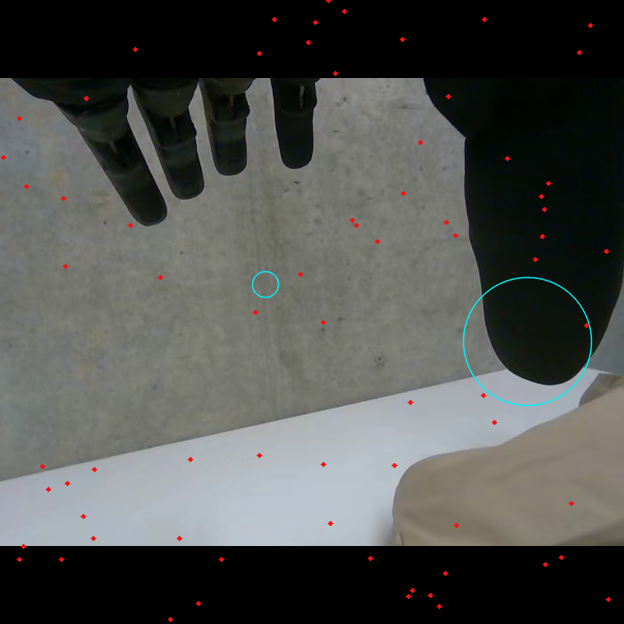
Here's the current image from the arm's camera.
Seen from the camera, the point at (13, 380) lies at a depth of 602 millimeters.
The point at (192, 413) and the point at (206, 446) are 65 millimeters apart.
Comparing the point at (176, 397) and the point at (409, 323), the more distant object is the point at (409, 323).
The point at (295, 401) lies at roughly 757 millimeters from the camera.
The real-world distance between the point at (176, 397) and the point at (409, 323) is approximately 469 millimeters.
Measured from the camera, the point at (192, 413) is 695 millimeters away.
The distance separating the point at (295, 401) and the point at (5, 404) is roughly 461 millimeters.
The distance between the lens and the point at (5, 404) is 600 millimeters.
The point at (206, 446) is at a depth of 663 millimeters.
